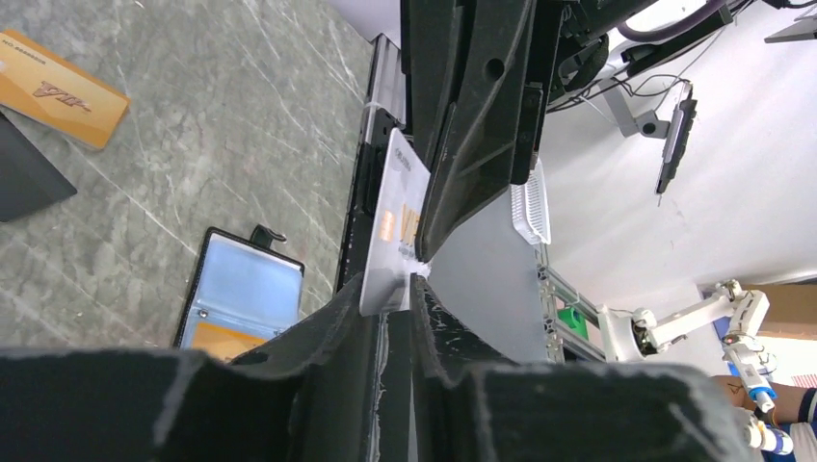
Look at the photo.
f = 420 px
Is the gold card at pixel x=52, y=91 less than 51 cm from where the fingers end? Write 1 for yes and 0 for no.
1

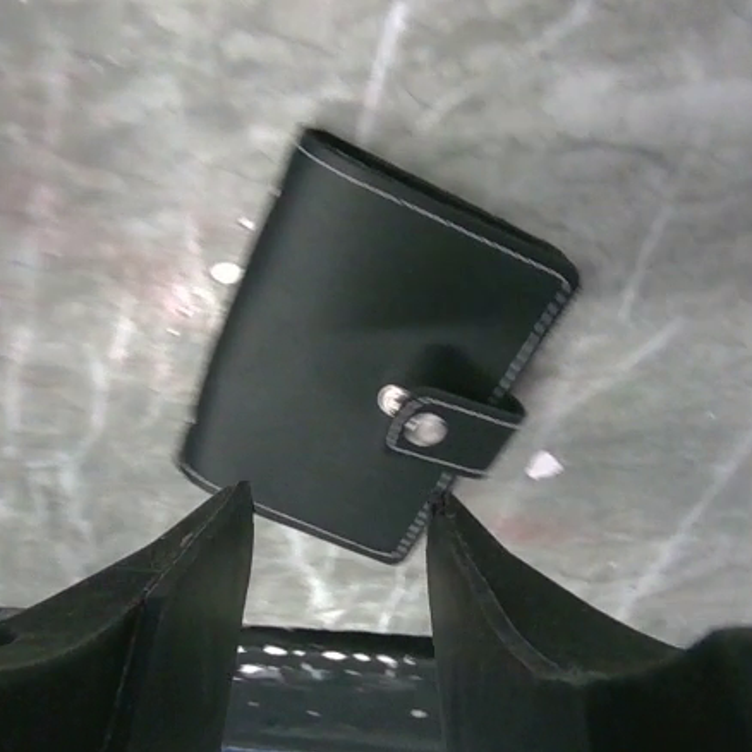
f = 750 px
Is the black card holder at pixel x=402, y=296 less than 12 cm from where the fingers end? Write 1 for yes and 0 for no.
1

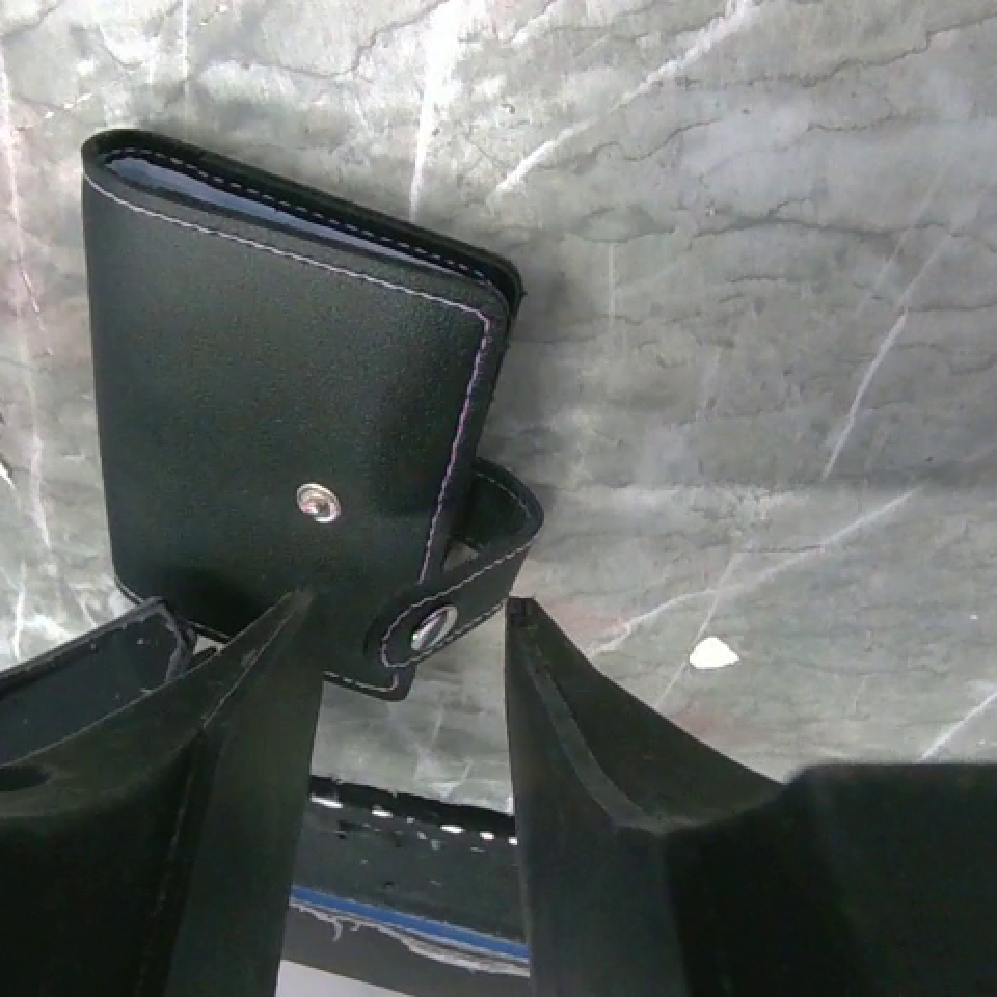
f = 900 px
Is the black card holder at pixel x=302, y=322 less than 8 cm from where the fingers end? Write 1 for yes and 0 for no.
1

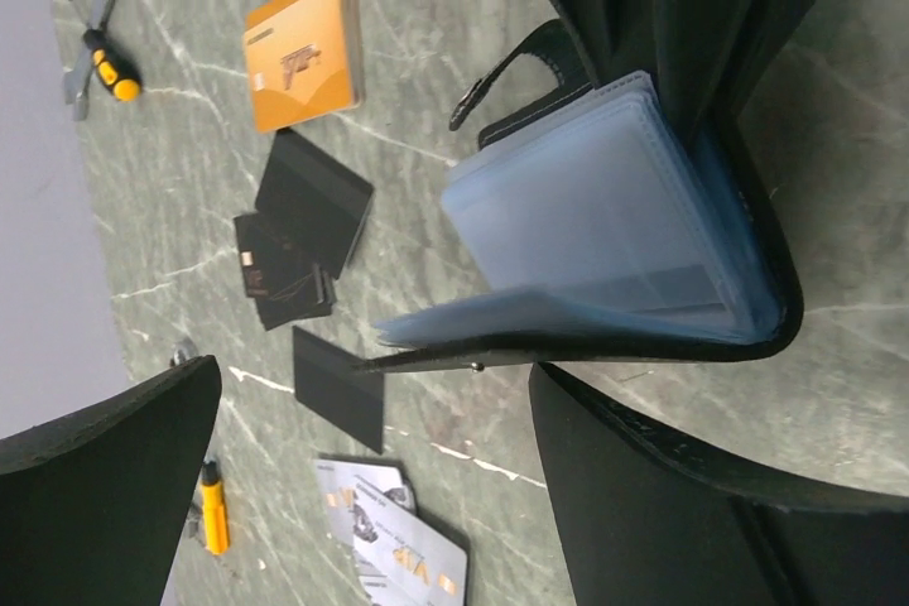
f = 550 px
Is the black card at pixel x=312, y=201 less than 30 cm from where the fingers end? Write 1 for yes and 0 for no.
1

